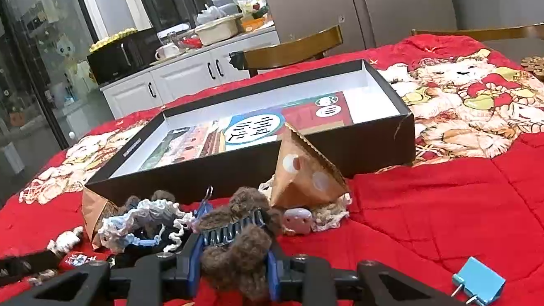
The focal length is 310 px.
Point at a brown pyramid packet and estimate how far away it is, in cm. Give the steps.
Location: (306, 180)
Edge pixels: (277, 164), (343, 177)
Apparent size = √((343 - 277)² + (177 - 164)²) = 67 px
Physical size ≈ 4.3 cm
Distance = focal length × physical size / apparent size = 310 × 4.3 / 67 = 19.9 cm
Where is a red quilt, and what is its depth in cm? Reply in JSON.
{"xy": [421, 219], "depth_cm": 16.7}
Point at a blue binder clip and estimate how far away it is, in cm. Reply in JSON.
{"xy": [483, 285], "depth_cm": 10.2}
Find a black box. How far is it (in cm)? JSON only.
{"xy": [363, 146], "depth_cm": 22.0}
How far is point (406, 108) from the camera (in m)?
0.21
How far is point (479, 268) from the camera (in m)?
0.11
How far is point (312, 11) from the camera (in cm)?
128.5
